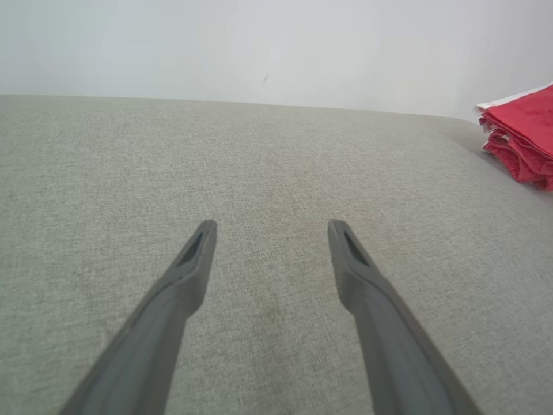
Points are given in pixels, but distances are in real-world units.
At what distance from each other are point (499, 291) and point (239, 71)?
455 mm

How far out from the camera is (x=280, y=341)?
0.128 meters

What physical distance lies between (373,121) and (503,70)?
0.630 meters

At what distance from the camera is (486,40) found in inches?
25.72

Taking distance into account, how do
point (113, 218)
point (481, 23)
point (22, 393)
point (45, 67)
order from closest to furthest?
point (22, 393) → point (113, 218) → point (45, 67) → point (481, 23)

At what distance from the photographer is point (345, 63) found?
0.544 metres

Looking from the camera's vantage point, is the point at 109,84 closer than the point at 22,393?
No

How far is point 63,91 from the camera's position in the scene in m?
0.381

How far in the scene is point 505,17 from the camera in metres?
0.636

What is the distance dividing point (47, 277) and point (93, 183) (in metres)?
0.069

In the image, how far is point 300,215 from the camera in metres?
0.189

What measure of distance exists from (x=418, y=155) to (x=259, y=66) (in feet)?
1.022

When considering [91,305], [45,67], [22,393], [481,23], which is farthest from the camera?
[481,23]

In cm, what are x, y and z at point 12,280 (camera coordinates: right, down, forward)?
(-11.5, 3.2, 11.7)

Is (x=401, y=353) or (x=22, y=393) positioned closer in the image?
(x=401, y=353)

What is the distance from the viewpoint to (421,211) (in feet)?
0.742

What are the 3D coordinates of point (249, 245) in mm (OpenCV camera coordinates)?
(-15, 22, 160)

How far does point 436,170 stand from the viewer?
295mm

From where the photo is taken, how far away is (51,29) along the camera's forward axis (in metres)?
0.334

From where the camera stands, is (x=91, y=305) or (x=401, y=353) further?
(x=91, y=305)

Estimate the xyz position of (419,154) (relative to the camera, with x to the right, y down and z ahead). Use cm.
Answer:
(16.4, -6.1, 32.3)

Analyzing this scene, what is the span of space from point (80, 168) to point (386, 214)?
21.5cm

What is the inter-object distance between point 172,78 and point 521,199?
0.486m
